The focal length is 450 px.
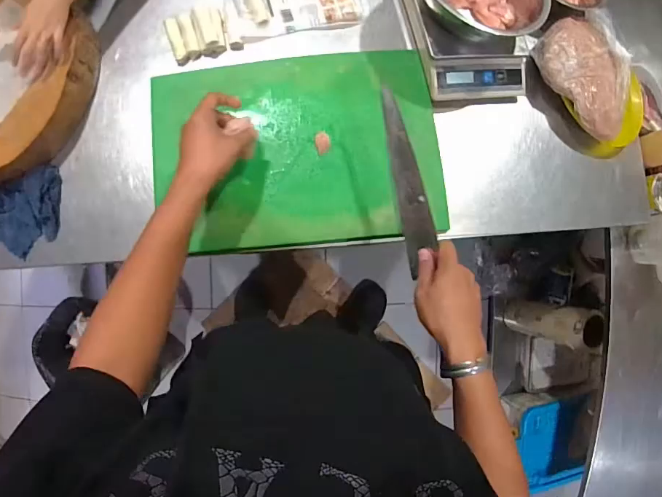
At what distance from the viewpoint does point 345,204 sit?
65.0 cm

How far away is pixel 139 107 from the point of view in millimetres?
640

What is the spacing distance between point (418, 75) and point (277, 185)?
0.933ft

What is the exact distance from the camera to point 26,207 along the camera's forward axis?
60.1 centimetres

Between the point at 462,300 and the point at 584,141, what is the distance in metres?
0.43

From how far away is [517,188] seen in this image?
2.189ft

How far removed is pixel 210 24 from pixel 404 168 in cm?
39.3

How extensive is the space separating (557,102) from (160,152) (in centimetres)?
66.2

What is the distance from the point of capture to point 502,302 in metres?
1.35

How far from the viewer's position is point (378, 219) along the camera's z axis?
647 millimetres

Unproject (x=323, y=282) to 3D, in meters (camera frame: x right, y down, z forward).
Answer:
(-0.024, 0.110, 1.457)

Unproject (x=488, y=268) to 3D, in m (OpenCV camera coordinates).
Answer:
(0.519, 0.063, 1.406)

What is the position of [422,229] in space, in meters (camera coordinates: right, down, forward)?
(0.116, -0.024, 0.556)

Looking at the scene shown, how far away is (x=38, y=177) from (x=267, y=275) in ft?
2.85

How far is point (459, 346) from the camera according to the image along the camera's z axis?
472 mm

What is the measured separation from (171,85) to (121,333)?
16.89 inches

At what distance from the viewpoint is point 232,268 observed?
1424 millimetres

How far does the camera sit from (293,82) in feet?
2.14
